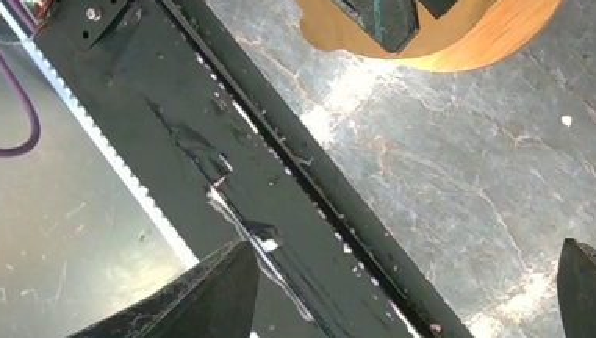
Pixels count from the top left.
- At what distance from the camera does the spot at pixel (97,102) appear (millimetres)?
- I'd estimate 599 mm.
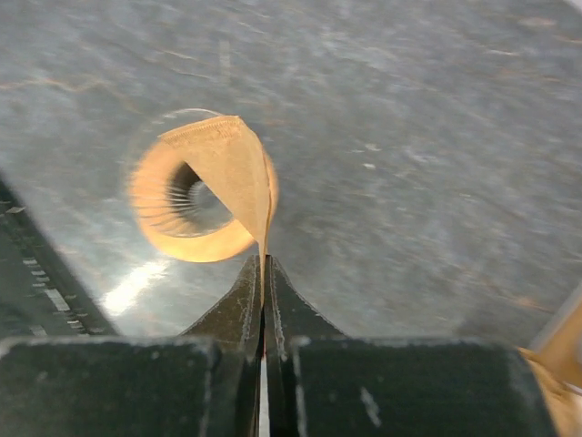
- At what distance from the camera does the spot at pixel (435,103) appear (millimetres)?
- I'd estimate 502 mm.
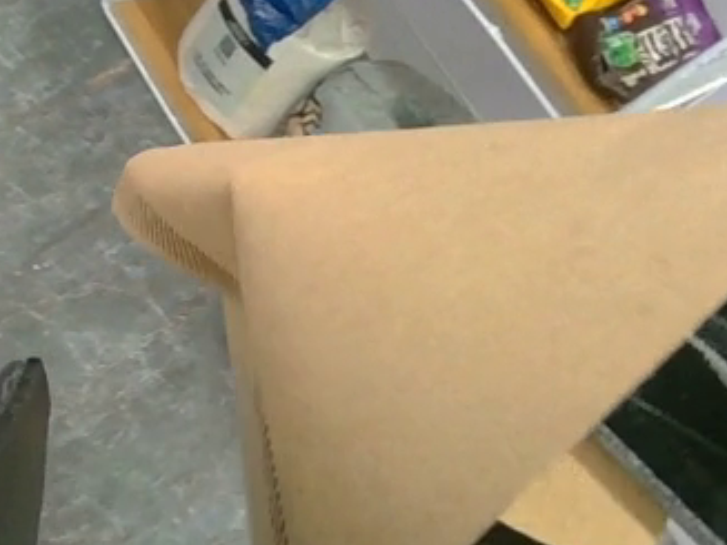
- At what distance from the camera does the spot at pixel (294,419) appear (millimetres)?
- I'd estimate 97 mm.
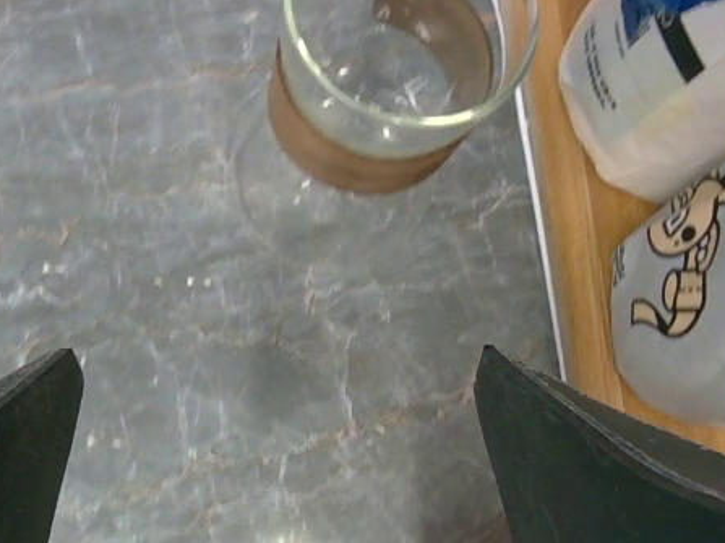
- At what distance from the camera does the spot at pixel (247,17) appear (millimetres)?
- I'd estimate 333 mm.
